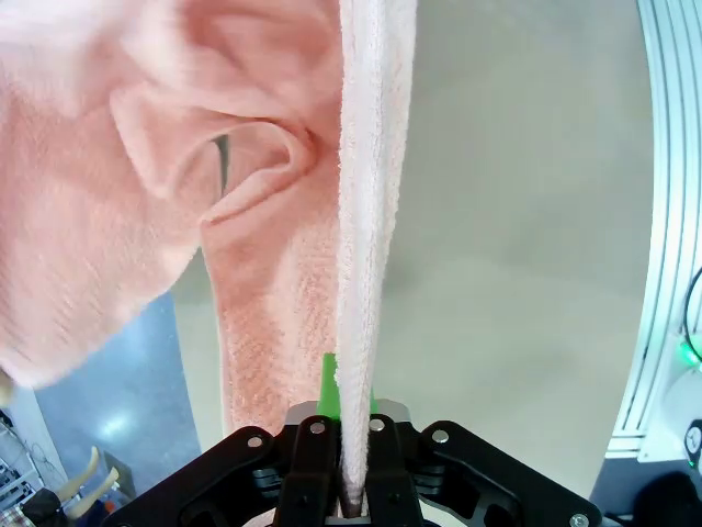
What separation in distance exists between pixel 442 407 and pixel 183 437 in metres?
1.90

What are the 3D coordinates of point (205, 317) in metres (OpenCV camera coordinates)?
(-0.197, 0.066, 0.518)

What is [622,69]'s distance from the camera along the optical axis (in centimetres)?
30.5

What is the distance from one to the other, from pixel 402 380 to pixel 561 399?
19.1 centimetres

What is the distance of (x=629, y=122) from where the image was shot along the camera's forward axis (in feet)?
1.04

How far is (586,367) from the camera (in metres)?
0.38

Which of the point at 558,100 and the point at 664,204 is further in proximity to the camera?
the point at 664,204

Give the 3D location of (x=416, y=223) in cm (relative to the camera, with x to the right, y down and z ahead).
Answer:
(6.9, -4.8, 40.8)

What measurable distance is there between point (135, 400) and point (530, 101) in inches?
90.28

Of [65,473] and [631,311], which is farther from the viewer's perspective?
[65,473]

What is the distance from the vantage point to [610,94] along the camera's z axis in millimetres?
317

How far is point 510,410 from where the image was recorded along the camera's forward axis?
1.371 ft

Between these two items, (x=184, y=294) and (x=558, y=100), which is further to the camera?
(x=184, y=294)

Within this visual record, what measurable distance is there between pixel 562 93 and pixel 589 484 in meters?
0.48

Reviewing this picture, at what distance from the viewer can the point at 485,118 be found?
0.36m

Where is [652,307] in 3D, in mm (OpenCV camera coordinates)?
(452, 57, 472)

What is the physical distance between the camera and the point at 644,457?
0.50 m

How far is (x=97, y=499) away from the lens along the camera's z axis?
6.683 ft

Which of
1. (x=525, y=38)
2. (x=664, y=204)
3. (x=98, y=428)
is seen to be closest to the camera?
(x=525, y=38)

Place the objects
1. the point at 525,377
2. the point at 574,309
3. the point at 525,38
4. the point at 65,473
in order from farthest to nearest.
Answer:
1. the point at 65,473
2. the point at 525,377
3. the point at 574,309
4. the point at 525,38

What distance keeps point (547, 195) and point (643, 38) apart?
0.22 metres

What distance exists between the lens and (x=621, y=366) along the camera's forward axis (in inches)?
14.47

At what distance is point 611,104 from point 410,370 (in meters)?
0.37
